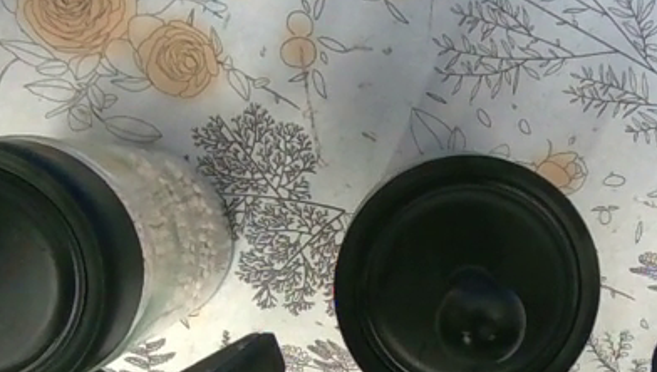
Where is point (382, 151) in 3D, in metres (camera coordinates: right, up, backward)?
(0.021, 0.012, -0.272)

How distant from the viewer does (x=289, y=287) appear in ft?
0.910

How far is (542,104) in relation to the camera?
0.264m

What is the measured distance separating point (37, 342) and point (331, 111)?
0.136 metres

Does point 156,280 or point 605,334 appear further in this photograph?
point 605,334

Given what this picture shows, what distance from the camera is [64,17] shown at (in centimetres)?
28.5

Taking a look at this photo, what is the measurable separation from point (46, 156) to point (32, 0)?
0.125 m

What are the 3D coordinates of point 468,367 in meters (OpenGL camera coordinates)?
(0.032, -0.041, -0.160)

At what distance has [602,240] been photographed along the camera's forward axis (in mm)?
262

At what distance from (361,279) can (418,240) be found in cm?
1.6

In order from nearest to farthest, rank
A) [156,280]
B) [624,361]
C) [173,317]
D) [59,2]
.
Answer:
[156,280] < [173,317] < [624,361] < [59,2]

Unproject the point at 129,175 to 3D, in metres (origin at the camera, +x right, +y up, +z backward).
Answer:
(-0.053, 0.002, -0.212)

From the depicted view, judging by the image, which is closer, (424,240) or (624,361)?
(424,240)

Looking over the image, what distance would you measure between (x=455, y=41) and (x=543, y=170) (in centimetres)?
5.7

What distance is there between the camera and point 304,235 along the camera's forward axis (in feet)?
0.906

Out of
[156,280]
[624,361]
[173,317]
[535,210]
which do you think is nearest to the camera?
[535,210]

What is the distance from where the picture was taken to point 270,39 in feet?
0.906

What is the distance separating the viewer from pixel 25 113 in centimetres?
28.8

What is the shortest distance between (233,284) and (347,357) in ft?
0.167

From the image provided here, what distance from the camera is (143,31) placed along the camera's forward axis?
0.925 ft

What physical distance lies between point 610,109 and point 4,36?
22.0cm

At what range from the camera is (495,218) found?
159 mm

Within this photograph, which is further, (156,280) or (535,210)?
(156,280)
